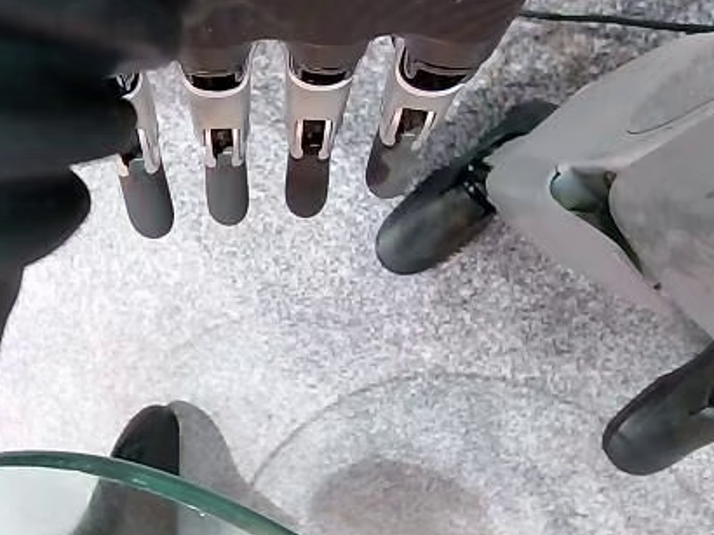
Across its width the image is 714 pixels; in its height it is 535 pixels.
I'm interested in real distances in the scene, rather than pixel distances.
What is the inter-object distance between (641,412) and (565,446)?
78 mm

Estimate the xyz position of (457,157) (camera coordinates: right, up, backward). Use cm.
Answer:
(8.9, 9.9, -55.8)

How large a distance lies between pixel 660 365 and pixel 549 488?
16.6cm

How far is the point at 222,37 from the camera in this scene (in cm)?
8.2

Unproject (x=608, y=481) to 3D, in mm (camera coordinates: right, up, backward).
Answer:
(256, -224, -606)

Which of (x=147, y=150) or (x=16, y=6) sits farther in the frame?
(x=147, y=150)

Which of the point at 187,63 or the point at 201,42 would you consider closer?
the point at 201,42

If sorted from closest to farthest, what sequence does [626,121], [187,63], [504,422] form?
[187,63] → [626,121] → [504,422]

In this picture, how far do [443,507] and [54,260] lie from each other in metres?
0.54

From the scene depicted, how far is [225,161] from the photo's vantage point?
0.15 metres

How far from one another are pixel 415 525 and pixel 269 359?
0.854 ft

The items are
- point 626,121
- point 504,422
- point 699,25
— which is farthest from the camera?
point 504,422

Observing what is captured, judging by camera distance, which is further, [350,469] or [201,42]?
[350,469]

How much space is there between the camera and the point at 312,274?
58.8 centimetres

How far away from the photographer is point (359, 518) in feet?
2.11

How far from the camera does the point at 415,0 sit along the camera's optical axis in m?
0.07

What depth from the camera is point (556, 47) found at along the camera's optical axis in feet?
1.75

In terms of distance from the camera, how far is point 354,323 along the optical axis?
595mm

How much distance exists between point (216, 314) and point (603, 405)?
1.339ft

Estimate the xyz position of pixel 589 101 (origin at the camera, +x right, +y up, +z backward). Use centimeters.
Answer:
(11.0, 7.8, -30.9)

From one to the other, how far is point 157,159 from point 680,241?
132 millimetres

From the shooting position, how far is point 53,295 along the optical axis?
0.62 meters

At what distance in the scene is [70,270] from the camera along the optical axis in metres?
0.61
